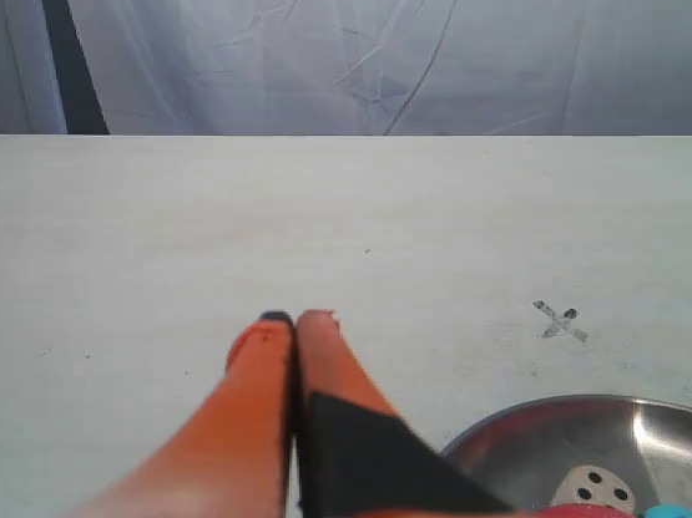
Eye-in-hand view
**How much space is there between your fingertips and the die at <595, 488>?**
22.3 cm.

**How far forward along the gripper's axis does the plate at <516, 425> sit relative to the gripper's fingertips?**
16.1 cm.

**What move in the plane perpendicular to the gripper's axis makes the tool tip face the plate at <516, 425> head-on?**
11.7 cm right, then 15.7 cm down.

